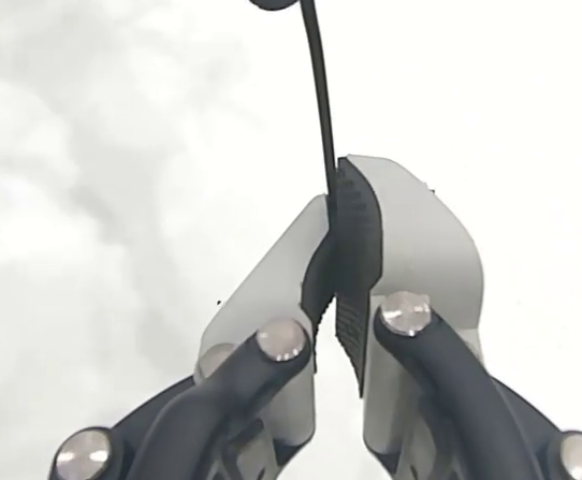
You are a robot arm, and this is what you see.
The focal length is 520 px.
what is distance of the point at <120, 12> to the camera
Depth: 33 centimetres.
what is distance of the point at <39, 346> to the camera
Depth: 26 centimetres.
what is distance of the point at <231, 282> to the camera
Depth: 28 centimetres.
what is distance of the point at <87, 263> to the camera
Depth: 28 centimetres.
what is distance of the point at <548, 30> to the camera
Depth: 38 centimetres.
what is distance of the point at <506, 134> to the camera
Depth: 34 centimetres.
